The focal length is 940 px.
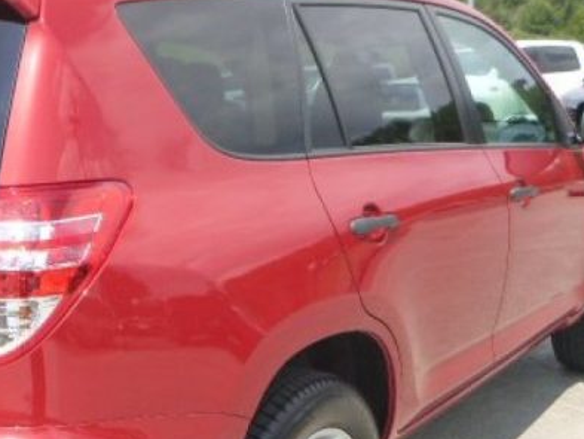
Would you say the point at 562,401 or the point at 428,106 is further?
the point at 562,401

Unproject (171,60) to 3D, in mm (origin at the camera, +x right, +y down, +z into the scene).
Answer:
(-286, -376, 2230)

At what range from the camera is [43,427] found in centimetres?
177

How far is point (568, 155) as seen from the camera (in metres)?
4.22

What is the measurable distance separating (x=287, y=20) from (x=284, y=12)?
22 mm

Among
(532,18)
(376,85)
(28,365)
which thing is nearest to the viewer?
(28,365)

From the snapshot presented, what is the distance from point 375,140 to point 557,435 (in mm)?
1953

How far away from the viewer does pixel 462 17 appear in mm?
3753

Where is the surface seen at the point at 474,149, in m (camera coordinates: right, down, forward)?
(0.64, -0.24, 3.46)

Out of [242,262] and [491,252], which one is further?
[491,252]

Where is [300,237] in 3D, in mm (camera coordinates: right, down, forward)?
(20, 45, 2368)

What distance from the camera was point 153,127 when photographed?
210 centimetres

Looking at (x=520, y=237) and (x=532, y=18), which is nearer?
(x=520, y=237)

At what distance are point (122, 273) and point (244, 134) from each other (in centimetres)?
62

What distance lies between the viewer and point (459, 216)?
3.17 meters

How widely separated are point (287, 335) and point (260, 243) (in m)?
0.24

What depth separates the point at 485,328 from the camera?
3.47 m

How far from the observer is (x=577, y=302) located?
445 centimetres

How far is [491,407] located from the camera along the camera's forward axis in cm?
451

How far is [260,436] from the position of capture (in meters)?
2.25

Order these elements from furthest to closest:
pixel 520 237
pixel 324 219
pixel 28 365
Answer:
1. pixel 520 237
2. pixel 324 219
3. pixel 28 365

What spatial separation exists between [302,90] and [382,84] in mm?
500

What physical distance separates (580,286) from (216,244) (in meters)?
2.75
